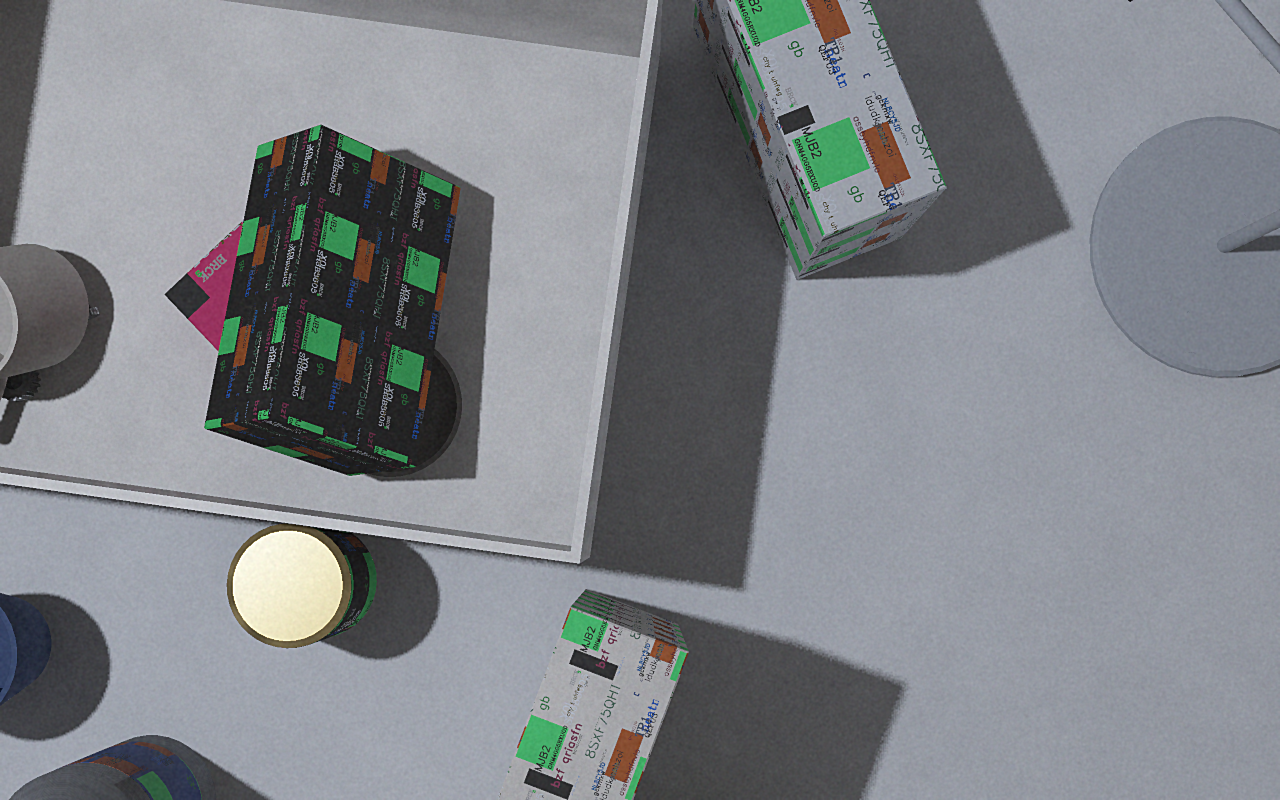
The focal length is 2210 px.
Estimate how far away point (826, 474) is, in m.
1.290
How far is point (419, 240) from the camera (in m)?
1.222
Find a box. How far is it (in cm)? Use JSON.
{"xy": [334, 304], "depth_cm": 117.7}
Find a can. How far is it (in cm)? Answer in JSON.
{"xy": [300, 584], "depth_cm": 116.5}
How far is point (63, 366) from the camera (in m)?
1.291
